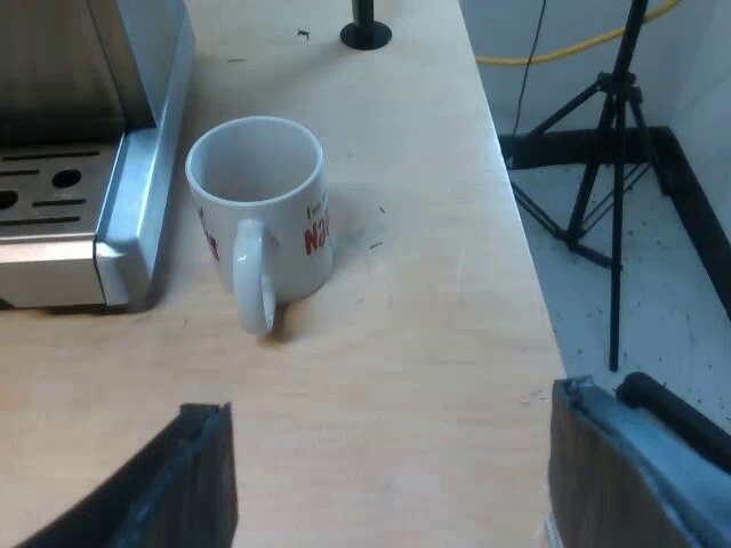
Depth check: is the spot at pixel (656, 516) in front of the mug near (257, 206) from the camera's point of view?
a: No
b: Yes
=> b
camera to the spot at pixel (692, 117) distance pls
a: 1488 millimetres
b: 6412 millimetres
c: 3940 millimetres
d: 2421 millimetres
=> a
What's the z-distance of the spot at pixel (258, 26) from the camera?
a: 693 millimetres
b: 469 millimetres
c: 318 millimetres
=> a
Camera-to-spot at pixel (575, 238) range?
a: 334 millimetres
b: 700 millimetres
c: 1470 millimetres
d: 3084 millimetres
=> c
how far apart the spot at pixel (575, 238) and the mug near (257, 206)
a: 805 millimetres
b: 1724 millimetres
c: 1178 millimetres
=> c
